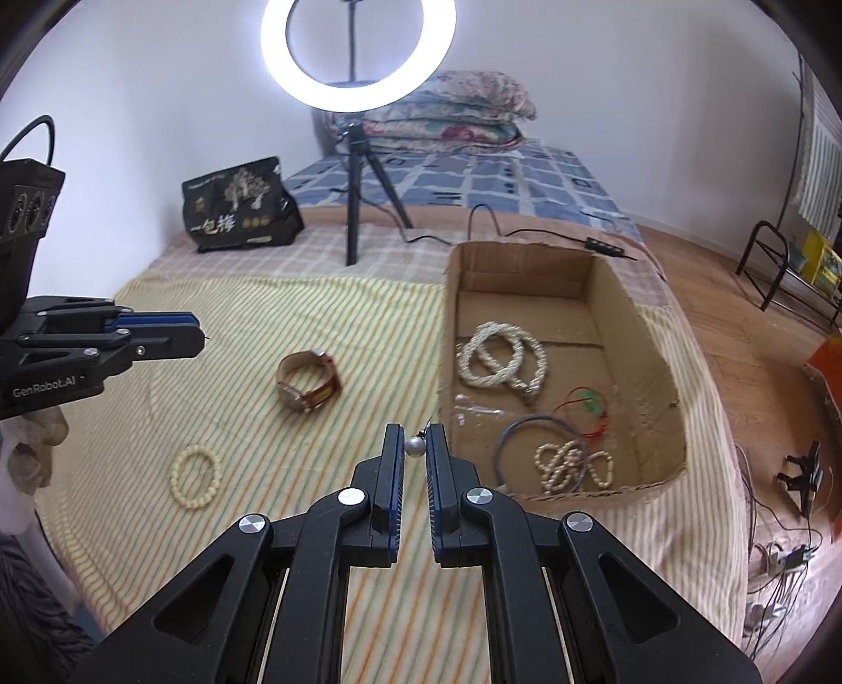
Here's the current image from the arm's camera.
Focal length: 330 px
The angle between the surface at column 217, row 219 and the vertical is 22°.
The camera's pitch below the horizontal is 45°.
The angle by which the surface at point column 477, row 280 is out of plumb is 16°.
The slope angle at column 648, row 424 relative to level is 78°.
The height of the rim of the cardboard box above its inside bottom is 5.5 centimetres.
